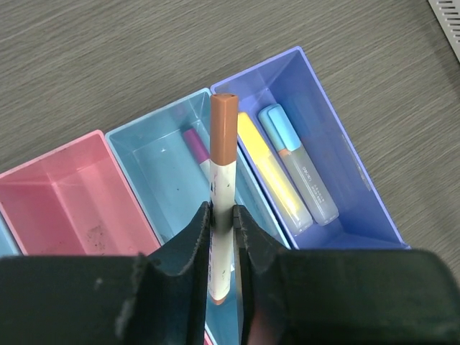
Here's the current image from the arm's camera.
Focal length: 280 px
[request] Left/right offset of the yellow highlighter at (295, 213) with respect to the end effector (centimeters)?
[reply] Roughly 6.0cm right.
[request] Work out how far the gripper fingertips are from the pink bin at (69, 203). Give it in centimeters.
[reply] Something like 15.9cm.
[request] I want to know how far the yellow highlighter is from the camera. Give it in centimeters.
[reply] Roughly 24.7cm.
